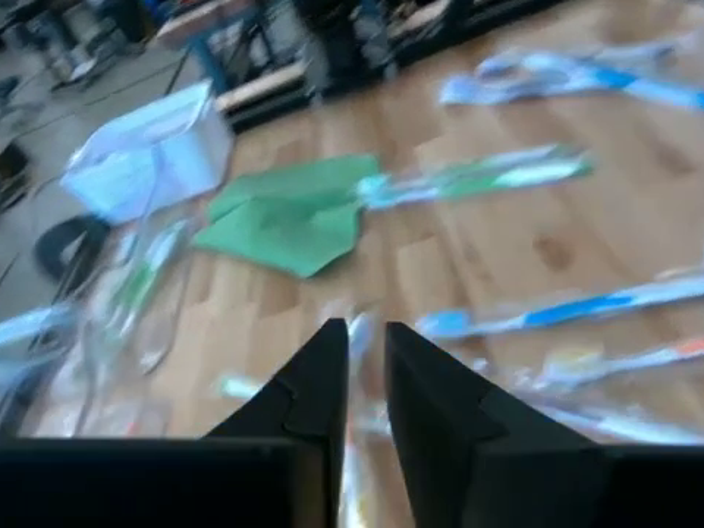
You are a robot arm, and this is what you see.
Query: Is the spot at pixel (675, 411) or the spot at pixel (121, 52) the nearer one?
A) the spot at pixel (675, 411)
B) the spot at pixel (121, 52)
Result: A) the spot at pixel (675, 411)
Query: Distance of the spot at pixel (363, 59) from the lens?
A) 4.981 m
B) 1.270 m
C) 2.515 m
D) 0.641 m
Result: D) 0.641 m
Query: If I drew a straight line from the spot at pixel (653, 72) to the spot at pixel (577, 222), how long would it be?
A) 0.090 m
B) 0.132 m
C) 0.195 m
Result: C) 0.195 m
